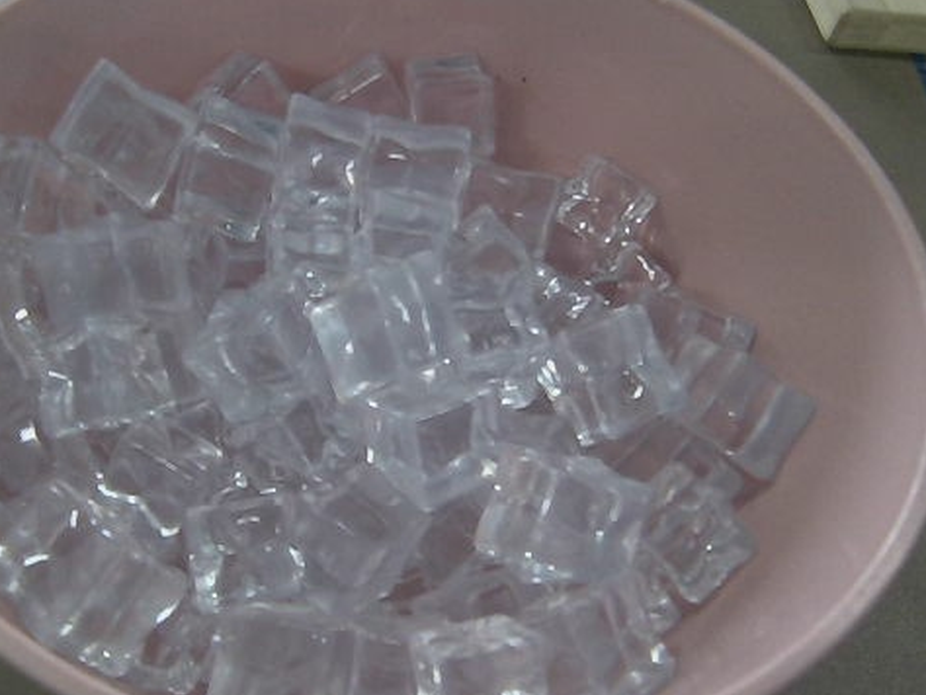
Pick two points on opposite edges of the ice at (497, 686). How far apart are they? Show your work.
Real span ≈ 2.0 cm
Opposite edges: (419, 693), (545, 682)
Apparent span = √((545 − 419)² + (693 − 682)²) = 126 px
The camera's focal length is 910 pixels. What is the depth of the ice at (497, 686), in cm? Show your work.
Distance from the camera = focal length × real span / apparent span = 910 × 2.0 / 126 = 14.4 cm
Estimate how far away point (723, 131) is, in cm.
21.5
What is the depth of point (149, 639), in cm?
15.5
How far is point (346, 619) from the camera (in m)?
0.161
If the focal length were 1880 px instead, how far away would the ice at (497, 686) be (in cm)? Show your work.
Distance from the camera = focal length × real span / apparent span = 1880 × 2.0 / 126 = 29.8 cm
